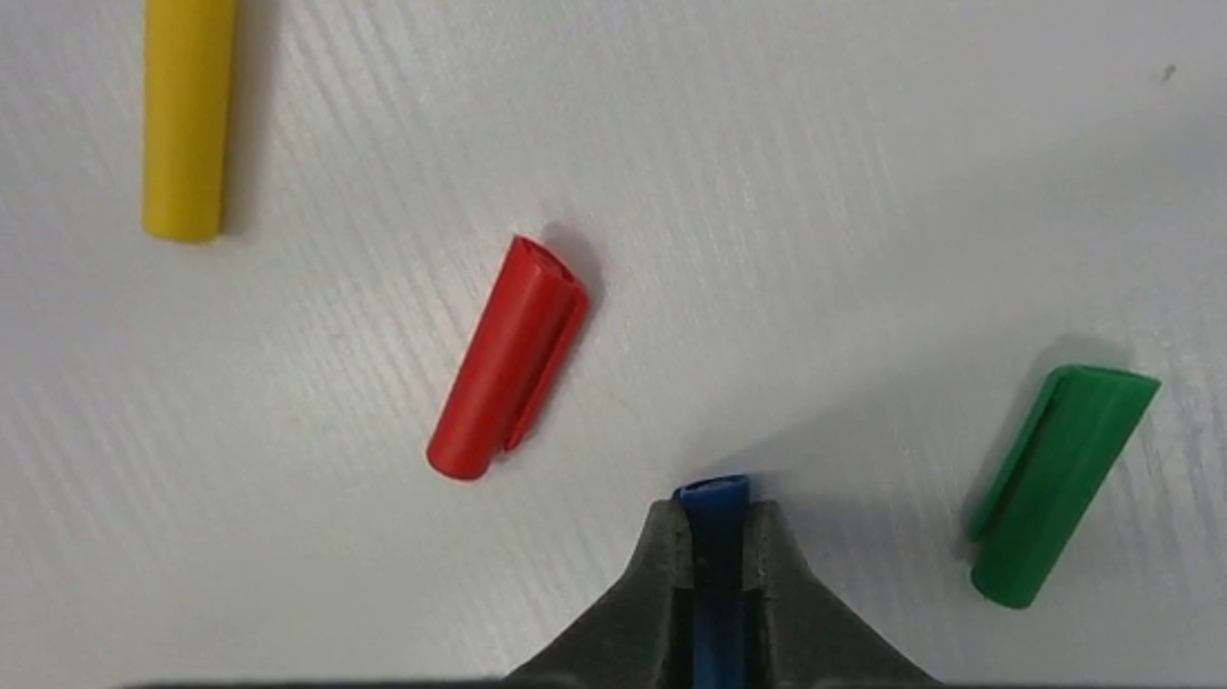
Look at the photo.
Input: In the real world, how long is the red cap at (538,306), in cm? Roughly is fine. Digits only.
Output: 4
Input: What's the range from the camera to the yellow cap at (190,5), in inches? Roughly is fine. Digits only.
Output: 5
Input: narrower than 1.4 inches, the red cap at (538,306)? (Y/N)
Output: Y
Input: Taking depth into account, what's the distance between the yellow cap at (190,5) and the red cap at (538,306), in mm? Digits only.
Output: 69
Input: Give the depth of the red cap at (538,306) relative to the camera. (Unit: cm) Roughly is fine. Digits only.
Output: 14
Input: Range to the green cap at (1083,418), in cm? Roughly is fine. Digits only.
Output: 13
